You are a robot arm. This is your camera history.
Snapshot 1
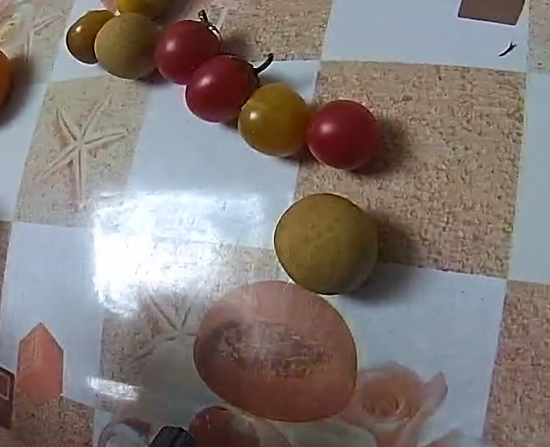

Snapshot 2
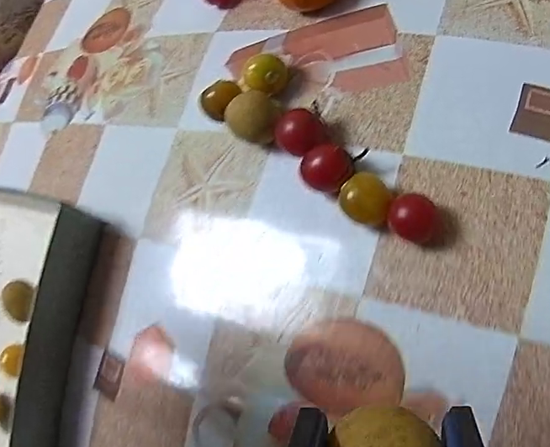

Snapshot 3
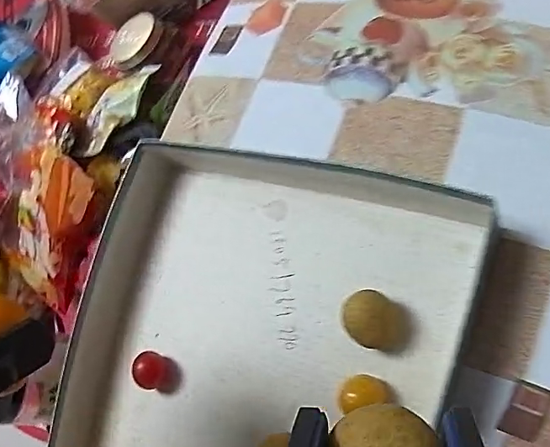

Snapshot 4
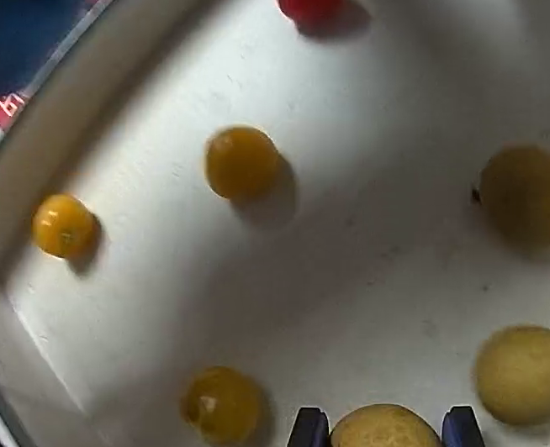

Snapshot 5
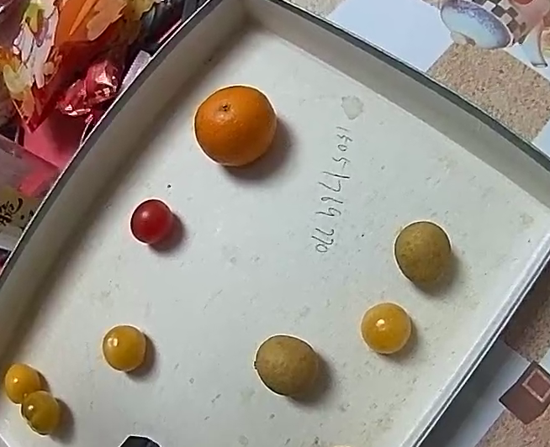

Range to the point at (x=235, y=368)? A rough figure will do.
9 inches.
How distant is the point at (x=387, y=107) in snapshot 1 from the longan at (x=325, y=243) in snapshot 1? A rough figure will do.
2 inches.
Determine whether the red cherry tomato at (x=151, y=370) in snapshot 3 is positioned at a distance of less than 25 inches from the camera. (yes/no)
Yes.
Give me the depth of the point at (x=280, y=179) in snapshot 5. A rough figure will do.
10 inches.
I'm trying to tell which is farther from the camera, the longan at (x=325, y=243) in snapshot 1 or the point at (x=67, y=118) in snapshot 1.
The point at (x=67, y=118) in snapshot 1.
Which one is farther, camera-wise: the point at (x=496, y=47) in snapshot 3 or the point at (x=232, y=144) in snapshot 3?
The point at (x=232, y=144) in snapshot 3.
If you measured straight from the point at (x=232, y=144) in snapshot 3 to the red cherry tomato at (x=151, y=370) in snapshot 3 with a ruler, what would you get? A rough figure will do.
6 inches.
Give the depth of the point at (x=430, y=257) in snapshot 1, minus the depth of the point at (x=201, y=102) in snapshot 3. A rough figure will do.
-8 inches.
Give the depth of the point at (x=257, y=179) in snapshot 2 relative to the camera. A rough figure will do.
10 inches.
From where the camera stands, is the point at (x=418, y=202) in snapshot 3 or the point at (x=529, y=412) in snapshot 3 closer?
The point at (x=529, y=412) in snapshot 3.
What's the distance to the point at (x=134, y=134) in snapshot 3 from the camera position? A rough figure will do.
20 inches.
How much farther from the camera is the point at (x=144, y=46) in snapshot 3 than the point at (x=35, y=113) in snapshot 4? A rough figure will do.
17 inches.
